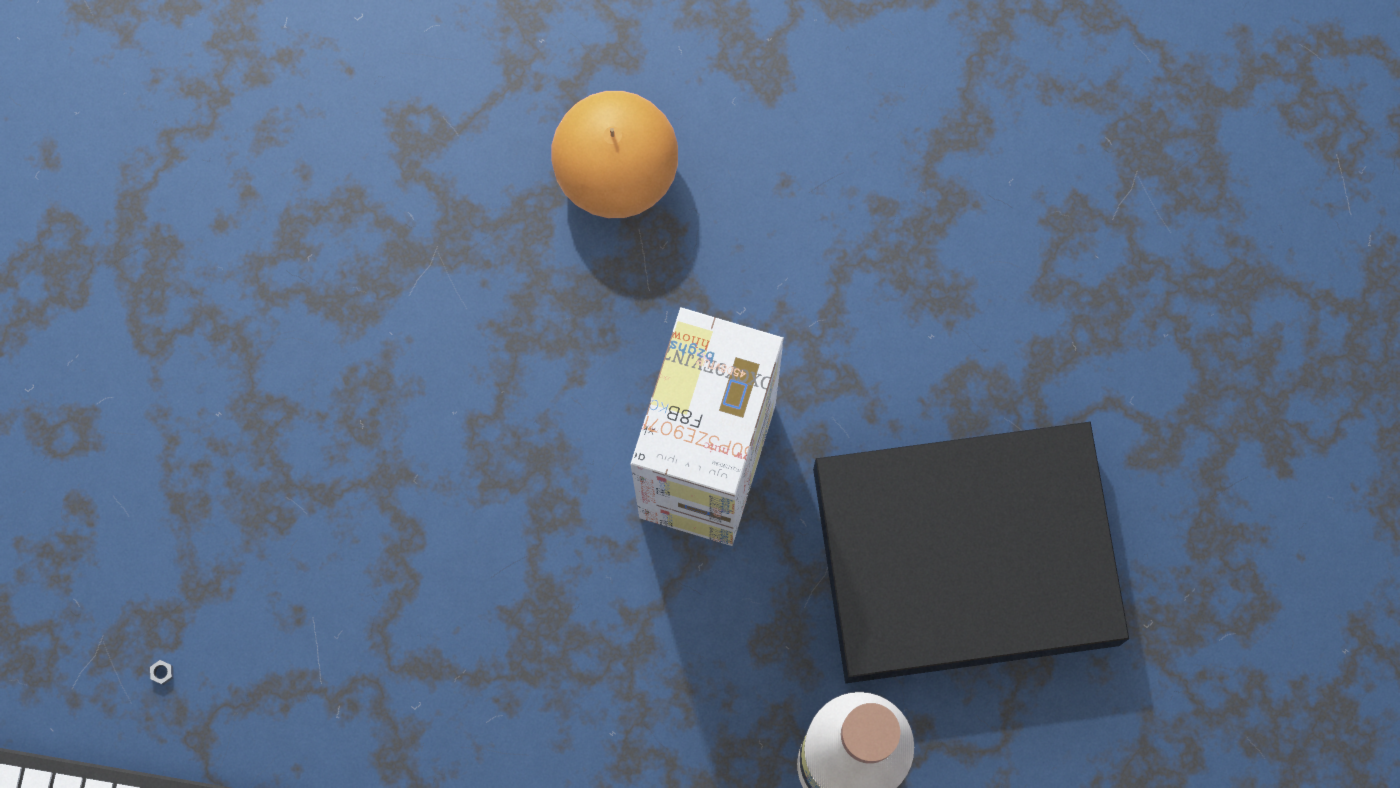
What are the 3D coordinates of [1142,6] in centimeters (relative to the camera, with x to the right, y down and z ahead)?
(29.2, -25.6, 155.4)

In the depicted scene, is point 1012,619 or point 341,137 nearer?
point 1012,619

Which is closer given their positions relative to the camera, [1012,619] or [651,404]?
[651,404]

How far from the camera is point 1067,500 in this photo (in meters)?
1.441

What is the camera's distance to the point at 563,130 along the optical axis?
1.472 meters

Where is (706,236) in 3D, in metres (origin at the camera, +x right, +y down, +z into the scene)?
(0.004, -0.102, 1.519)

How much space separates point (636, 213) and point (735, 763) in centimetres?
34.9

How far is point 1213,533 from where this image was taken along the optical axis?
147.3 cm

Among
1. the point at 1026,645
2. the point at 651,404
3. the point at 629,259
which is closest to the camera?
the point at 651,404

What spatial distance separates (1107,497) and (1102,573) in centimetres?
6.6

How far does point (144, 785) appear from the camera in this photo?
56.17 inches

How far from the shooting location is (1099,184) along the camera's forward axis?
1526 millimetres

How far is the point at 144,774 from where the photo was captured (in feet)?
4.688

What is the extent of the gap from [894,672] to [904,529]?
87 mm

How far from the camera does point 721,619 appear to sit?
4.798ft

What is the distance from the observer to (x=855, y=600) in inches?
56.20

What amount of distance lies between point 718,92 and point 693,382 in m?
0.293
